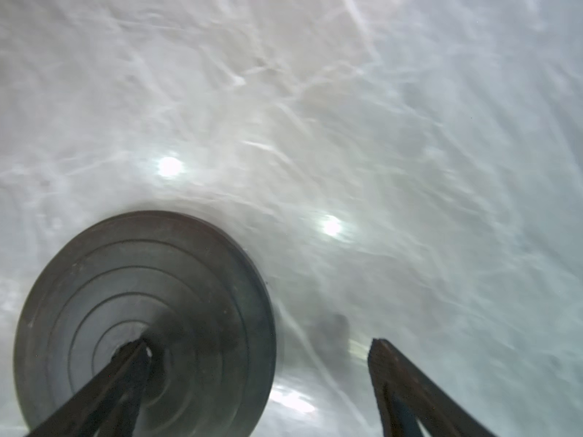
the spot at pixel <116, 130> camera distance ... 4 inches
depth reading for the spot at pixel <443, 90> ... 5 inches
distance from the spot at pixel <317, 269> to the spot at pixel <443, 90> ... 4 inches
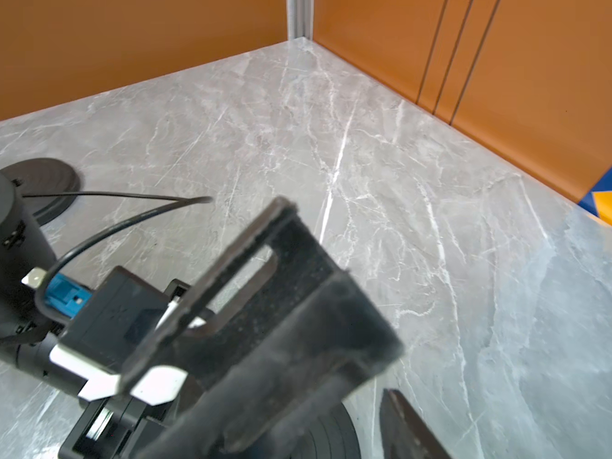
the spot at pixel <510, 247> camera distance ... 13 inches
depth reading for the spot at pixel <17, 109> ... 20 inches
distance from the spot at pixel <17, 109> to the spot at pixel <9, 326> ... 21 inches
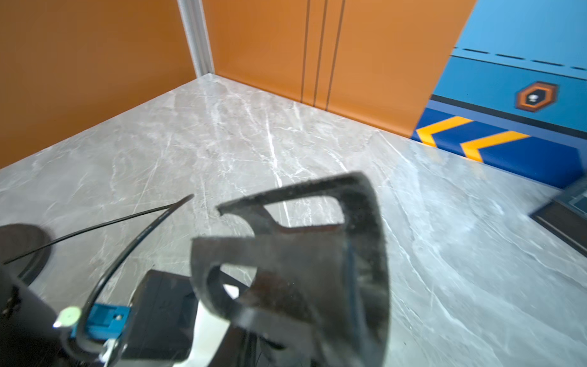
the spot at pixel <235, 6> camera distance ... 20 inches
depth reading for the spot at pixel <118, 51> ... 18 inches
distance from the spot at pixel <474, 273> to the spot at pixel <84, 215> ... 21 inches
